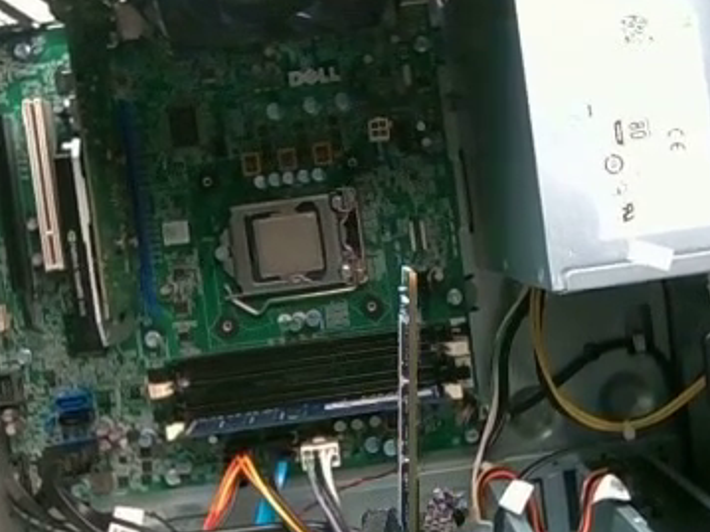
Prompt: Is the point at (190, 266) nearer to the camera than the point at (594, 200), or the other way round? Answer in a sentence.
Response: Of the two, the point at (594, 200) and the point at (190, 266), the one nearest the camera is the point at (594, 200).

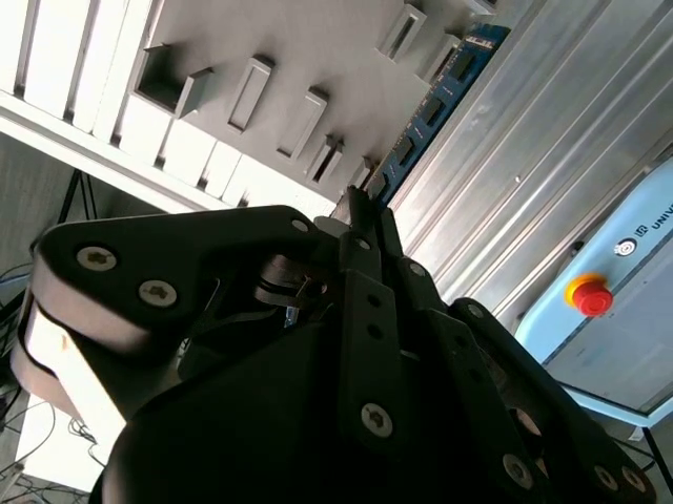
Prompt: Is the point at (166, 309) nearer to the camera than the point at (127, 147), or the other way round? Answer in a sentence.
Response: Of the two, the point at (127, 147) and the point at (166, 309), the one nearest the camera is the point at (166, 309).

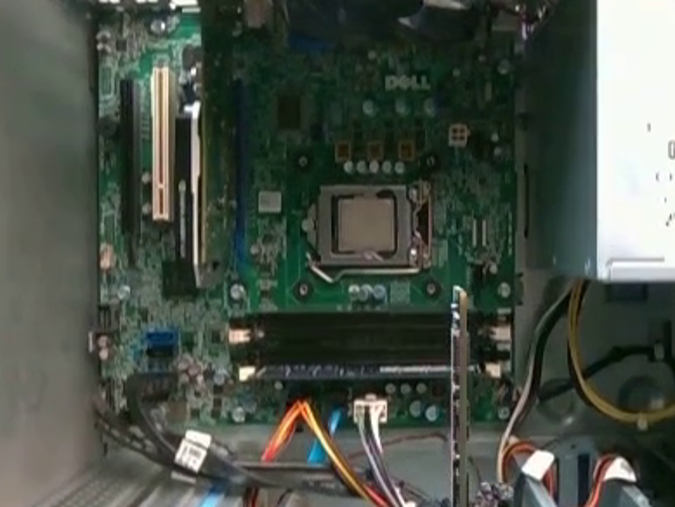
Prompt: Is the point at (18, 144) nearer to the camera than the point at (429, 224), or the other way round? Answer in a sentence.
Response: Of the two, the point at (429, 224) and the point at (18, 144), the one nearest the camera is the point at (18, 144).

